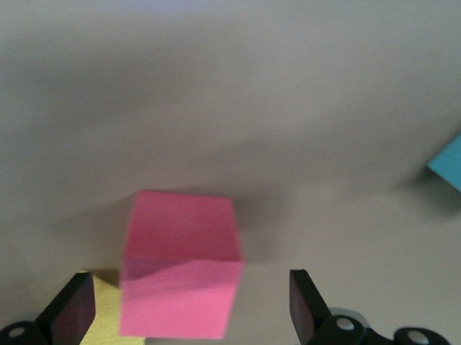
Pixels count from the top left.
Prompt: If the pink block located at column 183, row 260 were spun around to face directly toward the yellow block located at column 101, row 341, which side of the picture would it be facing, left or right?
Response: left

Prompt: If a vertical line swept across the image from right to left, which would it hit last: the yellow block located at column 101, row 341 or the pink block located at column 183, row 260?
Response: the yellow block

